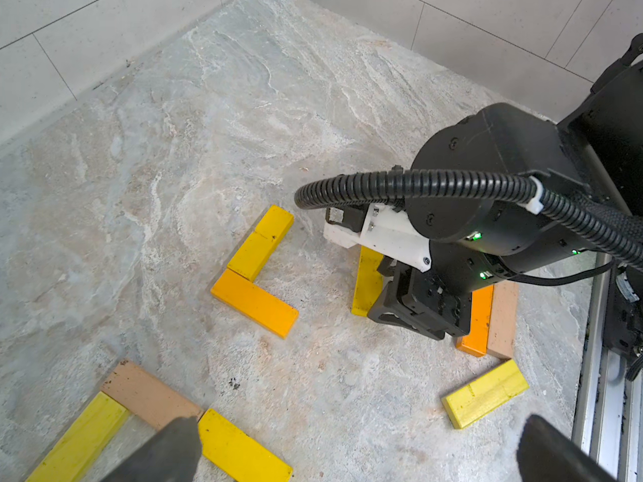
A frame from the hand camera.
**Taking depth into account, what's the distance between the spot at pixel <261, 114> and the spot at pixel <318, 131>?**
Just about 85 mm.

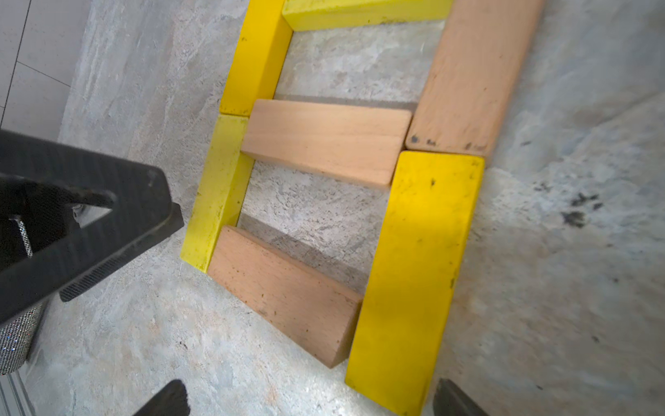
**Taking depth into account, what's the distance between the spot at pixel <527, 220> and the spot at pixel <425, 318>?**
Just about 49 mm.

